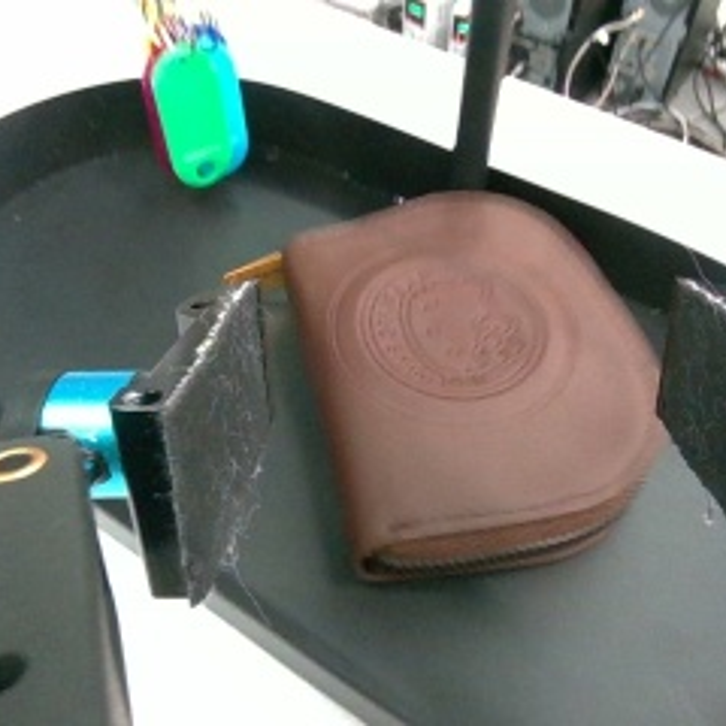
**How much is the width of the brown leather zip wallet (millimetres)? Roughly is fine.**
84 millimetres

**nearer the camera? the brown leather zip wallet or the green key tag**
the brown leather zip wallet

**Let me know the depth of the black oval tray. In millimetres, please. Roughly is fine.**
217 millimetres

